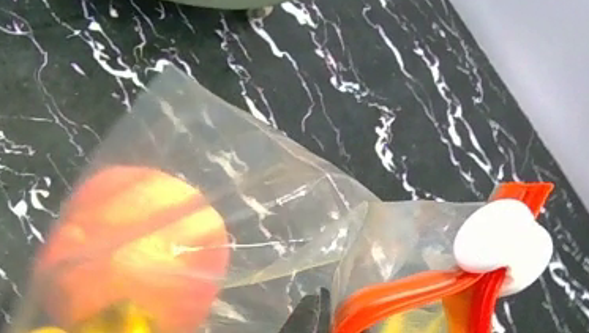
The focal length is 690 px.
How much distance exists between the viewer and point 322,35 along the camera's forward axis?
0.61m

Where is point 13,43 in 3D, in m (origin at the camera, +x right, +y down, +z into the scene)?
(-0.170, -0.074, 0.434)

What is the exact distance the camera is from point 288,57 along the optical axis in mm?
570

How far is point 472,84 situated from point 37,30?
1.440 feet

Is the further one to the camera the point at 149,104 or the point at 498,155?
the point at 498,155

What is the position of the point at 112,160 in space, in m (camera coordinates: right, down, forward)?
(-0.111, -0.003, 0.429)

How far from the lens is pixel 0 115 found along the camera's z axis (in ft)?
1.34

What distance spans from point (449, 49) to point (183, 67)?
328 mm

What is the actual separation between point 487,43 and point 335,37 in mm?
238

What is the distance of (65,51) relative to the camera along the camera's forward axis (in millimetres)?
452

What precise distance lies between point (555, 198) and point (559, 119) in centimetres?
10.2

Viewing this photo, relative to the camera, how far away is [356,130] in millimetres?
577

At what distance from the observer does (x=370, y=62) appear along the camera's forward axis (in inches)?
24.79

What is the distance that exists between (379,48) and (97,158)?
318 millimetres

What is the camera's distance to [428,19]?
71.9 cm

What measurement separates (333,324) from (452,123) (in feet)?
1.84

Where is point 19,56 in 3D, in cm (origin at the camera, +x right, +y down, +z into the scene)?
(-16.6, -6.6, 43.2)

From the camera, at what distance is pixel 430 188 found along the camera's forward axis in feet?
1.97

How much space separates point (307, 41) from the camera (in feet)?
1.95
